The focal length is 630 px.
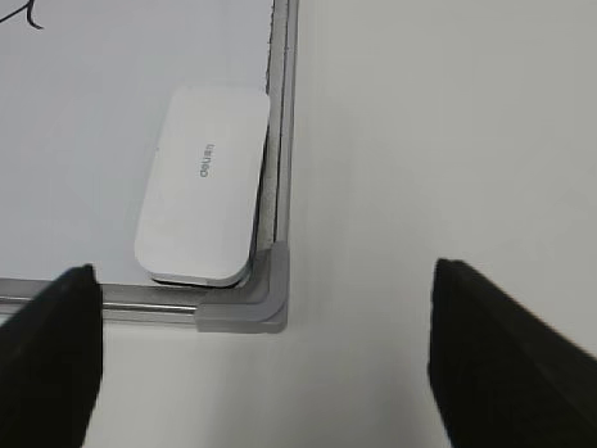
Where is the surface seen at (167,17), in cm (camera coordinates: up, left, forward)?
(15.0, 9.5, 44.5)

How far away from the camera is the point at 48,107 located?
39.8 centimetres

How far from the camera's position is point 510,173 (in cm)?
38.4

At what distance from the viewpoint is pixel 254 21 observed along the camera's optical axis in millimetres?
443

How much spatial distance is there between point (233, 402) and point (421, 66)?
0.255 m

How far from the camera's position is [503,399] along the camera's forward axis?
94 mm

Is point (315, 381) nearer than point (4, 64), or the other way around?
point (315, 381)

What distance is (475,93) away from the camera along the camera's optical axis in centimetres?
41.8

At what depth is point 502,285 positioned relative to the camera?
13.62 inches

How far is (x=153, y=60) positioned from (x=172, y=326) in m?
0.192

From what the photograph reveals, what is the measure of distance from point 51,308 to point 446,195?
30.6 centimetres

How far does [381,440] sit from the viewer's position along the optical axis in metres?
0.304

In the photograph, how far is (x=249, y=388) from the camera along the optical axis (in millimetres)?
314

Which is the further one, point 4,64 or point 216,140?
point 4,64

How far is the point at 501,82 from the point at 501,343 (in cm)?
36.4

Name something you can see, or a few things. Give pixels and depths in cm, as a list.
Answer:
- eraser [206, 185]: 33.9 cm

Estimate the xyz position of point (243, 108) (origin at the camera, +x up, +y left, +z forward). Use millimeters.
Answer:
(69, 33, 369)

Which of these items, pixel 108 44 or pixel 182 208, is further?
pixel 108 44
